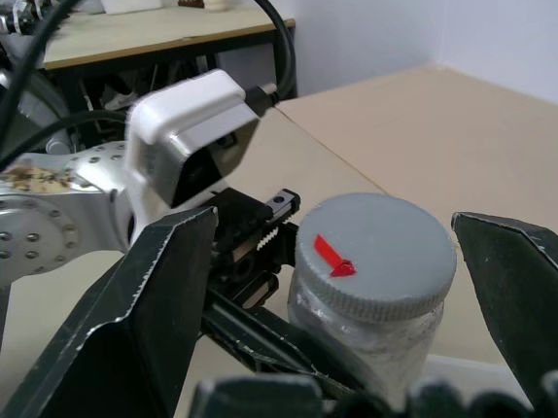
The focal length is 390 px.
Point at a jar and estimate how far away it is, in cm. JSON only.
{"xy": [372, 311], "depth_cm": 10.2}
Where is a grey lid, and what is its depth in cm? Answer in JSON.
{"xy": [401, 252], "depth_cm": 11.2}
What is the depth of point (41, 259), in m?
0.21
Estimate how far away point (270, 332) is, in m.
0.13
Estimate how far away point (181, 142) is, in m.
0.13
